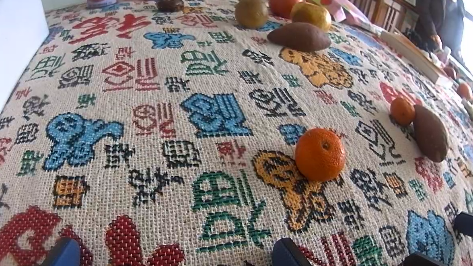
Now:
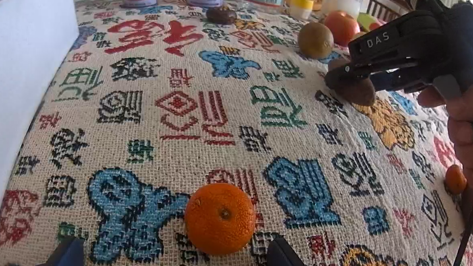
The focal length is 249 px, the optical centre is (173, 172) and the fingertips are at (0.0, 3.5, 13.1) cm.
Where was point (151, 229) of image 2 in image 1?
[88, 145]
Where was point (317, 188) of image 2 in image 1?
[230, 111]
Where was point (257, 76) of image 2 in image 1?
[190, 44]
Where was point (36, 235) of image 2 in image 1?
[7, 163]
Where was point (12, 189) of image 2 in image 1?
out of view
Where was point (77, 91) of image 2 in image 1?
[44, 72]
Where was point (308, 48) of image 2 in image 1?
[243, 19]
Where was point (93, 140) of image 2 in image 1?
[54, 99]
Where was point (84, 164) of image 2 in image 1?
[45, 114]
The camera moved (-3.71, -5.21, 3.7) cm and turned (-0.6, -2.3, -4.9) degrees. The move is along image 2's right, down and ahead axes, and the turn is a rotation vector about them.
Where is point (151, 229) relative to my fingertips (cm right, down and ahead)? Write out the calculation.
Match in image 1: (88, 145)
Lens distortion: small
With the camera's turn undone = (88, 145) rotated by (0.6, 2.3, 4.9) degrees = (102, 136)
Parallax in y = 136 - 229 = -93 px
Pixels from centre = 136 - 172 = -36 px
Depth = (focal length * move down - pixels from centre * move ahead) / parallax = (249 * (-5.21) - (-36) * 3.7) / (-93) = (-1297.29 - (-133.2)) / (-93) = -1164.09 / (-93) = 12.5 cm
Right of the camera = (x - centre x) * depth / focal length = (151 - 173) * 12.5 / 249 = -1.1 cm
Down from the camera = (y - centre y) * depth / focal length = (229 - 172) * 12.5 / 249 = 2.9 cm
Offset = (right, down, depth) - fingertips = (-1.1, 2.9, 12.5) - (0.0, 3.5, 13.1) = (-1.1, -0.6, -0.6) cm
Between the fingers? yes
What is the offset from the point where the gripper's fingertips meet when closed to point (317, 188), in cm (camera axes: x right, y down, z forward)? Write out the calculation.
Match in image 1: (230, 111)
Lens distortion: significant, but it mostly cancels in the depth
With the camera's turn undone = (230, 111) rotated by (0.6, 2.3, 4.9) degrees = (246, 113)
Parallax in y = 113 - 188 = -75 px
Pixels from centre = 113 - 172 = -59 px
Depth = (focal length * move down - pixels from centre * move ahead) / parallax = (249 * (-5.21) - (-59) * 3.7) / (-75) = (-1297.29 - (-218.3)) / (-75) = -1078.99 / (-75) = 14.4 cm
Right of the camera: about 9.5 cm
Down from the camera: about 1.0 cm
Offset = (right, down, depth) - fingertips = (9.5, 1.0, 14.4) - (0.0, 3.5, 13.1) = (9.5, -2.5, 1.3) cm
Between the fingers? no
